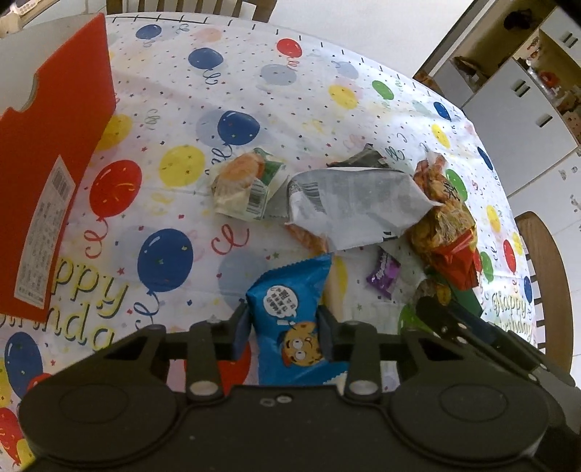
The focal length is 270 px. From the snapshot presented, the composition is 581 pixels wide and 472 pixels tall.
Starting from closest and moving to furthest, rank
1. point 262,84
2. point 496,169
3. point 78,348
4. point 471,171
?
point 78,348 → point 262,84 → point 471,171 → point 496,169

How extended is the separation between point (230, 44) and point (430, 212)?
1.044 ft

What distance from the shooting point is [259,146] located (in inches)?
8.91

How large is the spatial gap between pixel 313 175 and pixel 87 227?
16.7 centimetres

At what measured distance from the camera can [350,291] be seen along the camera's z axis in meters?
0.202

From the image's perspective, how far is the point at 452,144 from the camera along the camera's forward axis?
35.2cm

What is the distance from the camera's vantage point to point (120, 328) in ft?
0.472

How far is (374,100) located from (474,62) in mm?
2846

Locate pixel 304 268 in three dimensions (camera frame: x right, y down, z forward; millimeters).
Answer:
(11, 12, 160)

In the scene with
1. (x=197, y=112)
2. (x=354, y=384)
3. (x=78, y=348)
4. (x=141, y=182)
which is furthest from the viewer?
(x=197, y=112)

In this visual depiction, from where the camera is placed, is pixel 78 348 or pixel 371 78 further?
pixel 371 78

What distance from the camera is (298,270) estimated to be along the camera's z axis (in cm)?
15.8

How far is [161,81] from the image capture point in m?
0.224

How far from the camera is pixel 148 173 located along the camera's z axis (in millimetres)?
186

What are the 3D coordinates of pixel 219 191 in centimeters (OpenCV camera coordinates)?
(-4.4, -3.7, 17.5)

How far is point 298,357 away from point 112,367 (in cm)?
8.8

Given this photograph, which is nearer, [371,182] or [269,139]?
[371,182]

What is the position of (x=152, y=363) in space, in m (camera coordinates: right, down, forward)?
(-0.039, 0.034, 0.068)

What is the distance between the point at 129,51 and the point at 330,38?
924 mm

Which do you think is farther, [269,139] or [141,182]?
[269,139]

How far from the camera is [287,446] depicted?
0.041m

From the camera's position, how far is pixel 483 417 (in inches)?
1.49

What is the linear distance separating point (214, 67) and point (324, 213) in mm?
224
